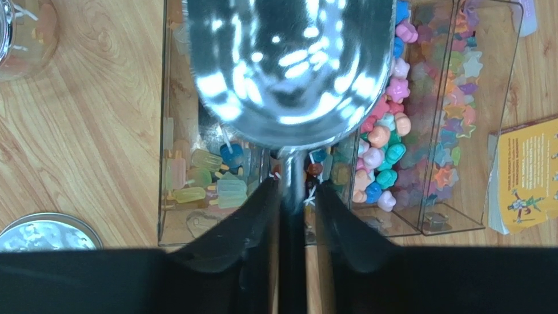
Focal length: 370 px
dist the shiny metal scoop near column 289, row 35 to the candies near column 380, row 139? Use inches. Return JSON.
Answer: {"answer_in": 10.2}
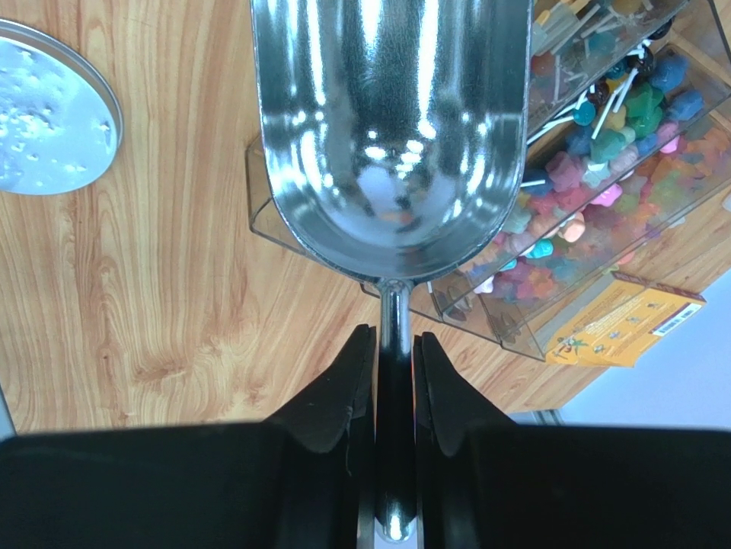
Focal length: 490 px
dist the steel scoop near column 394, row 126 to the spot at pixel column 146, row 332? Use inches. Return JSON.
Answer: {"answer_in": 13.5}
